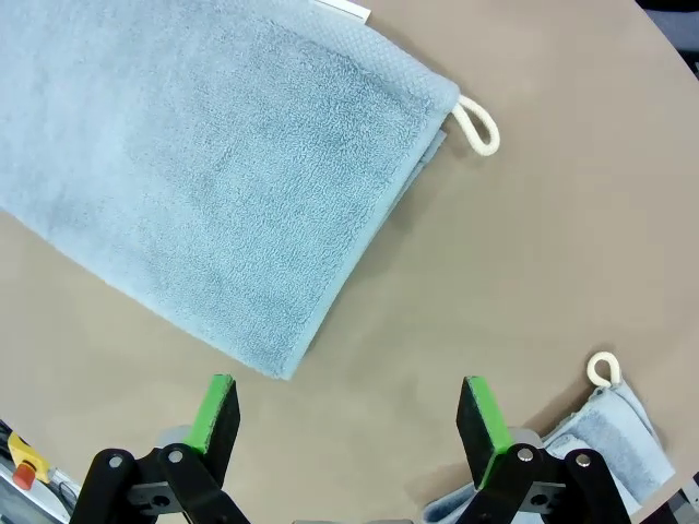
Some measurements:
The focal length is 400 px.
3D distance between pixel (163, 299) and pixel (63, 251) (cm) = 8.1
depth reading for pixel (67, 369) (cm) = 24.5
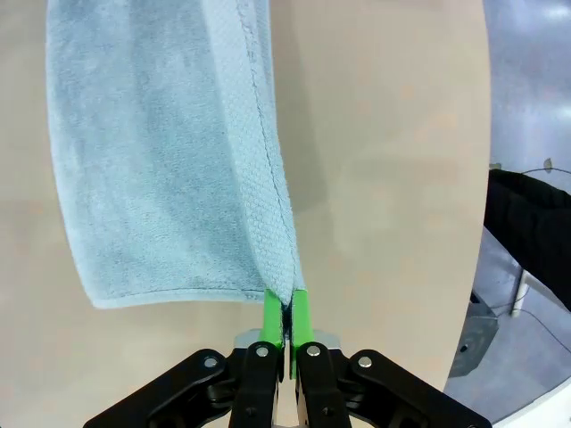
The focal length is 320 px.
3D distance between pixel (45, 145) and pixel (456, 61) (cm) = 31.2
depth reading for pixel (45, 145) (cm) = 17.9
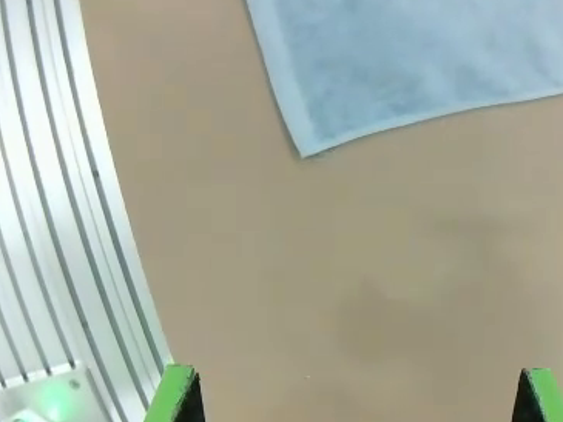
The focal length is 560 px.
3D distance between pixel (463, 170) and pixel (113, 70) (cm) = 28.1
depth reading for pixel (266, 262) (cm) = 41.7
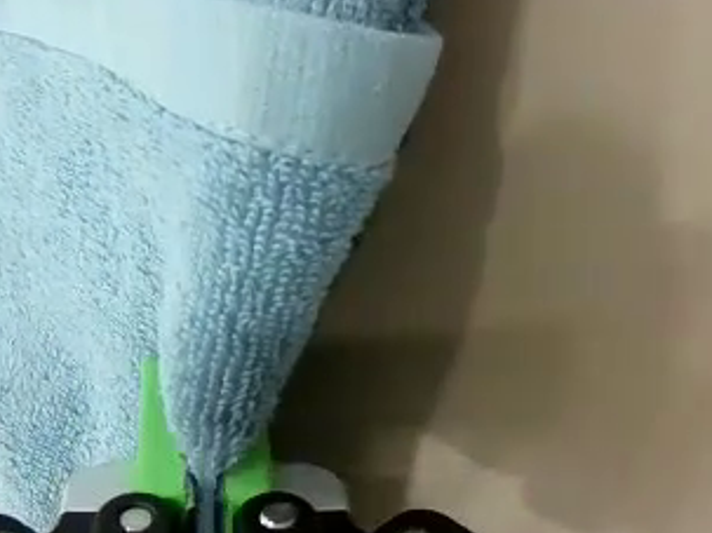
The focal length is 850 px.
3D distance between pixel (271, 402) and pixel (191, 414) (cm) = 1.2
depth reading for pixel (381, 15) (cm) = 11.3
